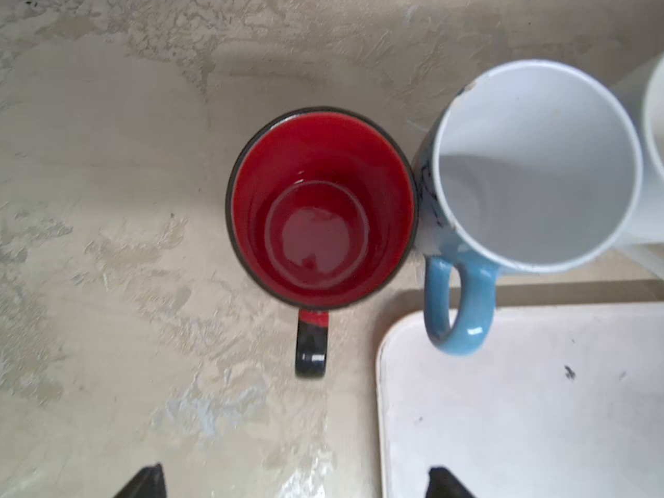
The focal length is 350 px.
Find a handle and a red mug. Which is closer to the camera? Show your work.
Handle: at (459, 339), depth ≈ 14.8 cm
Red mug: at (320, 199), depth ≈ 23.5 cm
Depths: 14.8 < 23.5
Closer: handle
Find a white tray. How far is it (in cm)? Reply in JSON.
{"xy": [643, 465], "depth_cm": 22.1}
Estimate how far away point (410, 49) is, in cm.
23.5
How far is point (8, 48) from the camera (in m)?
0.246
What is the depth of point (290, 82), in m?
0.238
